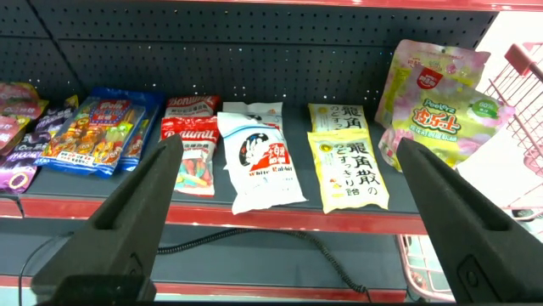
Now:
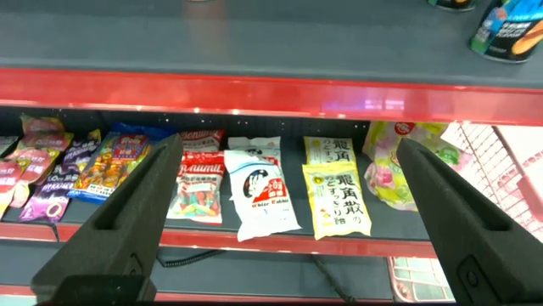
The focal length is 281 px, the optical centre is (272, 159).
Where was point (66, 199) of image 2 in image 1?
[33, 169]
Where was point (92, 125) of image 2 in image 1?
[70, 90]
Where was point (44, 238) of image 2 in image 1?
[8, 214]
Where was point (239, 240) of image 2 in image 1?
[234, 214]
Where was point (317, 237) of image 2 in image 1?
[326, 210]
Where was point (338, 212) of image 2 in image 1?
[350, 182]
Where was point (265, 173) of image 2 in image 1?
[264, 137]
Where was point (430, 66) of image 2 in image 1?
out of view
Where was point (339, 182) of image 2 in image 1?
[351, 150]
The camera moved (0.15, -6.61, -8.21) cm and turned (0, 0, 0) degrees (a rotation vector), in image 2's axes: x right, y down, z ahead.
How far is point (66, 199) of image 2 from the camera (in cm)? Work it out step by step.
In image 1: (33, 169)
Lens distortion: small
Without the rotation = (33, 169) rotated by (0, 0, 0) degrees = (33, 169)
Parallax in x = 33 - 66 = -33 px
Pixels from centre = 33 - 272 = -239 px
Depth = (focal length * move right - pixels from centre * move ahead) / parallax = (281 * 0.15 - (-239) * (-8.21)) / (-33) = (42.15 - 1962.19) / (-33) = -1920.04 / (-33) = 58.2 cm
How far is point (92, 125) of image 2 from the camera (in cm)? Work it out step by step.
In image 1: (70, 90)
Lens distortion: small
Without the rotation = (70, 90) rotated by (0, 0, 0) degrees = (70, 90)
Parallax in y = 90 - 125 = -35 px
Pixels from centre = 90 - 159 = -69 px
Depth = (focal length * move down - pixels from centre * move ahead) / parallax = (281 * (-6.61) - (-69) * (-8.21)) / (-35) = (-1857.41 - 566.49) / (-35) = -2423.9 / (-35) = 69.3 cm
